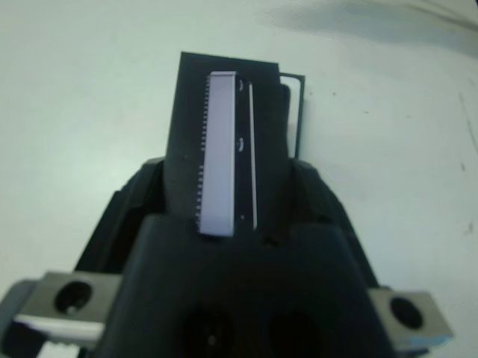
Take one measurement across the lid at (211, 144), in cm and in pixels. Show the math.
Actual size ≈ 5.3 cm
Opposite edges: (168, 142), (287, 149)
Size in pixels = √((287 - 168)² + (149 - 142)²) = 119 px
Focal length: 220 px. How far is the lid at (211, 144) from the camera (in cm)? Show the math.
Depth = focal length · actual size / size in pixels = 220 · 5.3 / 119 = 9.8 cm
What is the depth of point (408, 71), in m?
0.20
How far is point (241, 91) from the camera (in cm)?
10.9
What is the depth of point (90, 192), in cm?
16.5
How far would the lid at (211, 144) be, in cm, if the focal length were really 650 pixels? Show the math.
Depth = focal length · actual size / size in pixels = 650 · 5.3 / 119 = 28.9 cm
